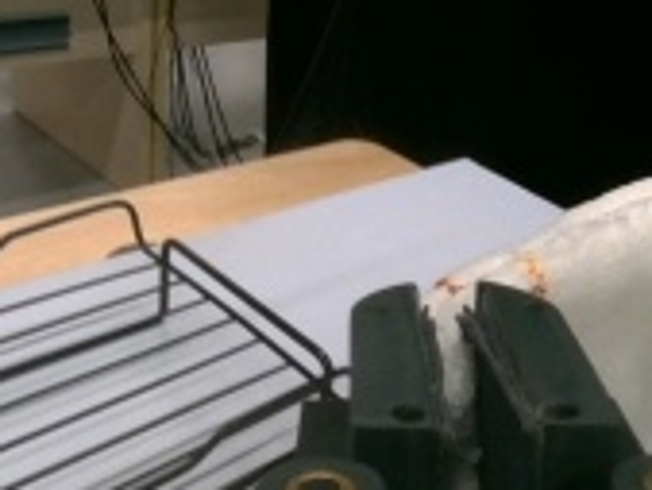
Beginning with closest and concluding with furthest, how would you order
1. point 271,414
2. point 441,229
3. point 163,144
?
1. point 271,414
2. point 441,229
3. point 163,144

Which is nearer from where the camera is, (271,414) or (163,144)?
(271,414)

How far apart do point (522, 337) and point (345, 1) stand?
1.39 meters

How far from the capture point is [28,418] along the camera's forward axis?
0.33 meters

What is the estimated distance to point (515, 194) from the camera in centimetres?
57.2

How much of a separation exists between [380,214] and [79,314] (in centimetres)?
20.4

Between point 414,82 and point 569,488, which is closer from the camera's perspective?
point 569,488

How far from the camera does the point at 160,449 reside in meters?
0.32

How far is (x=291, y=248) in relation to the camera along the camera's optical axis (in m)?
0.47

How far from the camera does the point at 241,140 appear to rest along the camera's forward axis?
2.03 meters

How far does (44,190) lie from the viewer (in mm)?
1763

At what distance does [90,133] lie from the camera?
1844 mm

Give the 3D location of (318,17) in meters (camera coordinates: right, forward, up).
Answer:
(-0.011, 1.441, 0.380)

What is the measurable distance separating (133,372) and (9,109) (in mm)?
1910

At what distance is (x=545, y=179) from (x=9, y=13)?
937 mm

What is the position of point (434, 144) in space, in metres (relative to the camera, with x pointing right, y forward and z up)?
(0.210, 1.631, 0.191)

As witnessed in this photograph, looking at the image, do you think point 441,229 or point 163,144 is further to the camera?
point 163,144

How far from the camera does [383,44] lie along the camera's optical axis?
1492mm

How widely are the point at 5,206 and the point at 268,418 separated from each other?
1.48 metres

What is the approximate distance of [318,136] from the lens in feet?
5.00

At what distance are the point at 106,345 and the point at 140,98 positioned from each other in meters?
1.35

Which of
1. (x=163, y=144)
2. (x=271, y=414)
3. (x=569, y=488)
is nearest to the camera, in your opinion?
(x=569, y=488)

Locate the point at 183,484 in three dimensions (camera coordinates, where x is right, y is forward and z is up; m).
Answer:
(-0.053, 0.309, -0.089)
